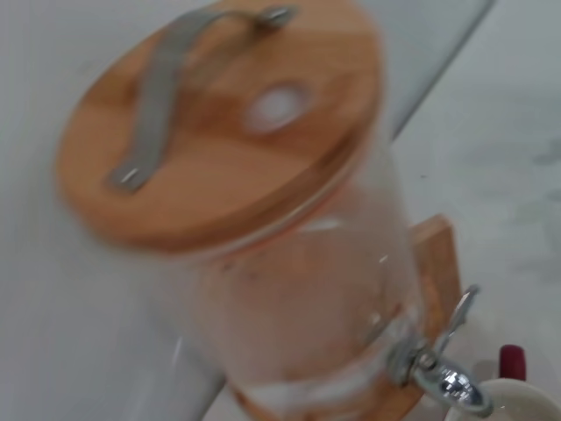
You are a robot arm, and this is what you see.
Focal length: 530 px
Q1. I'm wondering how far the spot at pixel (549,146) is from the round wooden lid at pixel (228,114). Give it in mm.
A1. A string stretched from the round wooden lid at pixel (228,114) to the spot at pixel (549,146) would measure 435 mm.

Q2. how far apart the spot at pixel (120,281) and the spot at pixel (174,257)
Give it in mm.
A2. The Euclidean distance from the spot at pixel (120,281) to the spot at pixel (174,257) measures 185 mm.

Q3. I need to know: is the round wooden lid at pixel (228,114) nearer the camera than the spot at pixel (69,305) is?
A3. yep

